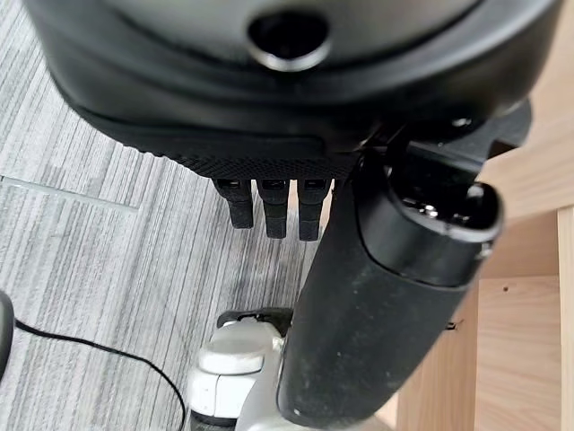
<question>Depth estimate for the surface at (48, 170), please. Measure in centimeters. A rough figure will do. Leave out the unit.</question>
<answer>53</answer>
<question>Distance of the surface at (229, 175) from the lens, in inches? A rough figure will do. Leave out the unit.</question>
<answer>4</answer>
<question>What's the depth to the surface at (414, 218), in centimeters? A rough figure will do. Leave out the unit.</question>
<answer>5</answer>
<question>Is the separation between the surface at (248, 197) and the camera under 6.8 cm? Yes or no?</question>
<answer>no</answer>
